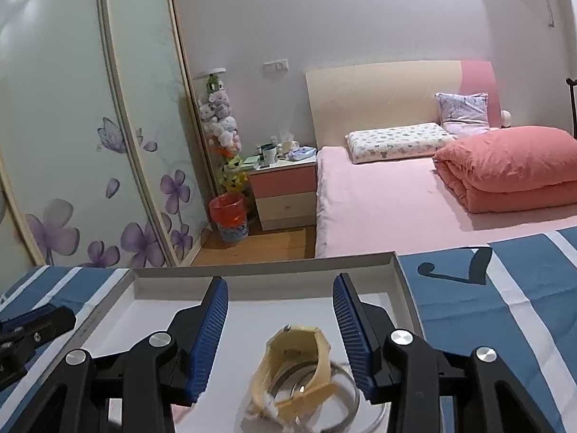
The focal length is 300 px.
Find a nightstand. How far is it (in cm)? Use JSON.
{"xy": [284, 195], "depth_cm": 194.0}
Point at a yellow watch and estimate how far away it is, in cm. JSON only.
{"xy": [296, 362], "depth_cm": 21.3}
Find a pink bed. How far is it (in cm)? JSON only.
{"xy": [401, 199], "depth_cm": 114.4}
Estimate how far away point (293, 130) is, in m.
2.10
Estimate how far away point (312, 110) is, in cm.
196.8
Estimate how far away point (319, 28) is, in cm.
178.1
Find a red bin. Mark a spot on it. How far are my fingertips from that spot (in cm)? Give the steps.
Where the fingertips would meet: pixel (283, 289), depth ≈ 12.9 cm
Red bin: pixel (229, 216), depth ≈ 192.3 cm
Forward = object depth - fingertip depth = 192.3 - 12.9 = 179.4 cm
Right of the fingertips ≈ -33.9 cm
Down from the fingertips ≈ 1.6 cm
Total distance = √(forward² + right² + down²) = √(179.4² + (-33.9)² + 1.6²) = 182.6 cm
